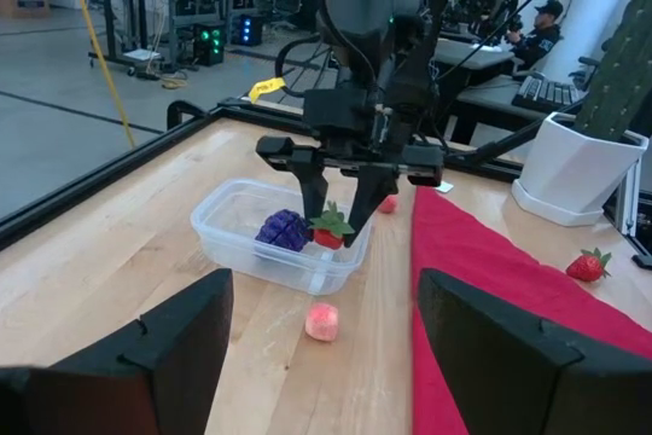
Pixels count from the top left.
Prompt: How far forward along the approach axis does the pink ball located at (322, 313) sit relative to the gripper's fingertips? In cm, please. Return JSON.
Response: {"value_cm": 18.5}

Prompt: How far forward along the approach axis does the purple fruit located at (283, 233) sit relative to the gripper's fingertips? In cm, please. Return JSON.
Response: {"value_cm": 27.3}

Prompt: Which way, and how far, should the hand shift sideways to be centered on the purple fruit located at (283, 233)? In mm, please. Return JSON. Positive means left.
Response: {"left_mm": 21}

